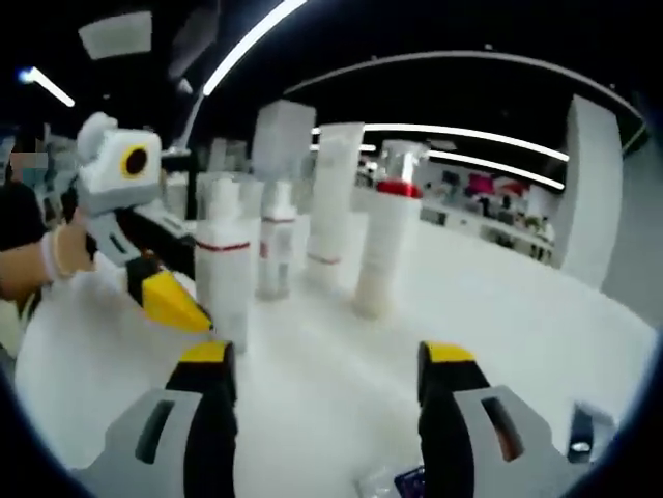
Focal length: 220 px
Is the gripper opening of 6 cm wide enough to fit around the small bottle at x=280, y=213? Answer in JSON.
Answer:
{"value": true}
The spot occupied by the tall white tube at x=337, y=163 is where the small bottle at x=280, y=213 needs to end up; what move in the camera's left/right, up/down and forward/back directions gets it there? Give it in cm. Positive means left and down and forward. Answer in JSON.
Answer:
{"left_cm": -5.2, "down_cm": -5.6, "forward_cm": 2.3}
